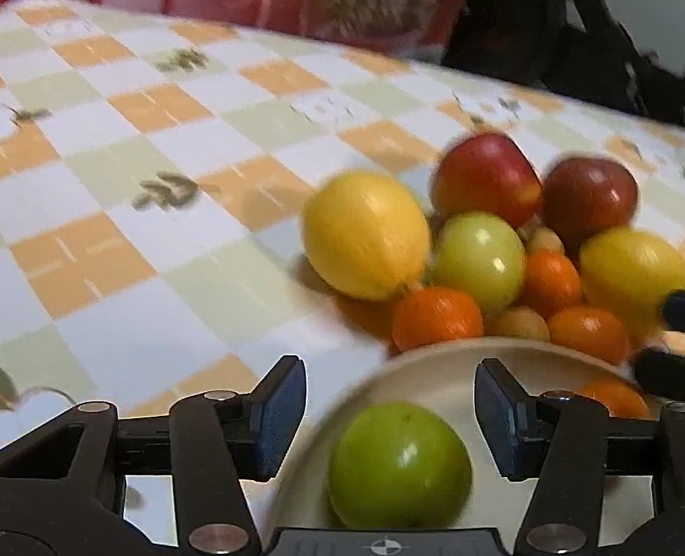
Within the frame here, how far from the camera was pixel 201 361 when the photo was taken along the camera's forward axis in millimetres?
225

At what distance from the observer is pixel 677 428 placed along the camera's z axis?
0.270ft

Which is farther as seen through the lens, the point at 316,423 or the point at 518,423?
the point at 316,423

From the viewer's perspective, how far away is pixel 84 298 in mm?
233

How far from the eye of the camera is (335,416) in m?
0.185

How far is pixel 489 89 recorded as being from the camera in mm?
498

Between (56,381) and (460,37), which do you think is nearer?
(56,381)

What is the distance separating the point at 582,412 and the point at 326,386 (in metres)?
0.143

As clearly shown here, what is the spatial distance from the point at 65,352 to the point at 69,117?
184 millimetres

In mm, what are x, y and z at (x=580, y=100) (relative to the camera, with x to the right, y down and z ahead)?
(579, -430, 1271)

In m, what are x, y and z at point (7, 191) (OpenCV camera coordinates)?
(-0.179, -0.042, 0.266)

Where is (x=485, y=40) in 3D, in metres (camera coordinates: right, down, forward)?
(0.365, -0.612, 1.365)

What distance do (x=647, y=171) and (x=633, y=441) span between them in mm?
434

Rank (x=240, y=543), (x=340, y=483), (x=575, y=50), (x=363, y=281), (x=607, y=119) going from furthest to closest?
(x=575, y=50), (x=607, y=119), (x=363, y=281), (x=340, y=483), (x=240, y=543)

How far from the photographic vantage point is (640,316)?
0.257m

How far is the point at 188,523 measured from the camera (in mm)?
68

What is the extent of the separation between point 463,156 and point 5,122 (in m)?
0.278

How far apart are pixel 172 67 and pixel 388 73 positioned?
0.183m

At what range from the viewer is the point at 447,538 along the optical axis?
0.063m

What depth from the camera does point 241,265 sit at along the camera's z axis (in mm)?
268

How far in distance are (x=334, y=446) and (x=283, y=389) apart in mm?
56

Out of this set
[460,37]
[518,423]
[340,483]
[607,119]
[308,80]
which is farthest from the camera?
[460,37]

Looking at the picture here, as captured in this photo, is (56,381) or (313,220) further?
(313,220)
